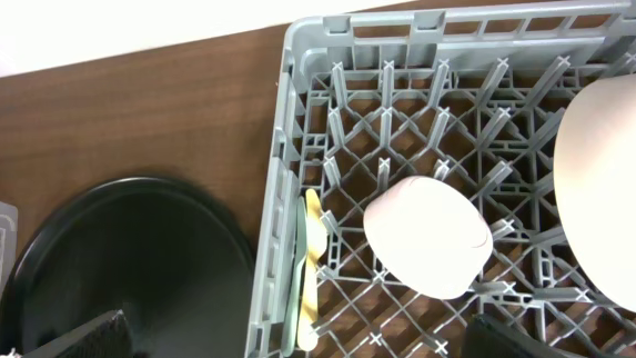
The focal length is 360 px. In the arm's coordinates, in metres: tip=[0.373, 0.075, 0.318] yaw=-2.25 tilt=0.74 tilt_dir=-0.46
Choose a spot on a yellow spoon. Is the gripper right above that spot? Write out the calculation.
Yellow spoon: pixel (308, 338)
Going straight down, the gripper lands at: (354, 312)
Error right in the image ≈ -0.048 m
Error up in the image ≈ -0.027 m
Image right, in the arm's axes = (cos(yaw), sin(yaw)) = (cos(-2.25), sin(-2.25)) = (-0.628, -0.778)
Image up, in the arm's axes = (-sin(yaw), cos(yaw)) = (0.778, -0.628)
Move = error right × image right + error up × image up = -0.048 × (-0.628, -0.778) + (-0.027) × (0.778, -0.628) = (0.009, 0.054) m
Target = tip + move = (0.373, 0.075) + (0.009, 0.054) = (0.382, 0.129) m
Distance to move = √(0.009² + 0.054²) = 0.055 m
Lined up (within 0.02 m)? 0.055 ≥ 0.02, so no
